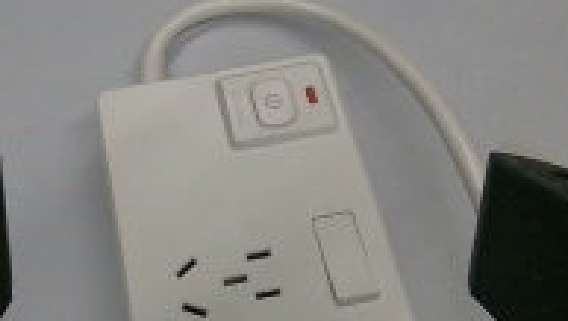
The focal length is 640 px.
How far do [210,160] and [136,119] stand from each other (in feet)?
0.099

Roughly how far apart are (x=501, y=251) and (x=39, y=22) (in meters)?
0.220

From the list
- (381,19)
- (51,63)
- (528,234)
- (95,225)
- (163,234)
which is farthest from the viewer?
(381,19)

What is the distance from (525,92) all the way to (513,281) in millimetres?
182

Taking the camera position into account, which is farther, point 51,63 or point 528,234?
point 51,63

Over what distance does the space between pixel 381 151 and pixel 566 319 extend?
16.0 centimetres

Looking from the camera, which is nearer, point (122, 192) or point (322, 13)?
point (122, 192)

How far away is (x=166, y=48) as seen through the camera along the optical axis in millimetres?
252

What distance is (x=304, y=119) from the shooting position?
0.732 ft

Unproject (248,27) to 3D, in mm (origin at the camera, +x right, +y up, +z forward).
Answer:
(-15, 55, 269)

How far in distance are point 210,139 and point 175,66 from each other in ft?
0.176

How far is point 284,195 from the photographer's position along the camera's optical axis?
21.2 cm

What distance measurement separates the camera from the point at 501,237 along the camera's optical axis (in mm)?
103

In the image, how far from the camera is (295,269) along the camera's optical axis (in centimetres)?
20.2

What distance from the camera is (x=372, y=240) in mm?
210

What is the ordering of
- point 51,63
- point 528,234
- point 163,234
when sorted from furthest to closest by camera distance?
point 51,63
point 163,234
point 528,234

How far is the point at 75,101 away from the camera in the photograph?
246mm

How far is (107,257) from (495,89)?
0.543 ft

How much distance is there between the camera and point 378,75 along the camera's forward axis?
265 millimetres

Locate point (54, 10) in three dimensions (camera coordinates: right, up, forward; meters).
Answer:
(-0.098, 0.064, 0.263)

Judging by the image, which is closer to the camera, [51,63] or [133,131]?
[133,131]

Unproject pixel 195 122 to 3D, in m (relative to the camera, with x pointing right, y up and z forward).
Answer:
(-0.031, 0.013, 0.220)

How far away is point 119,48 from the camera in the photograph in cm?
25.8
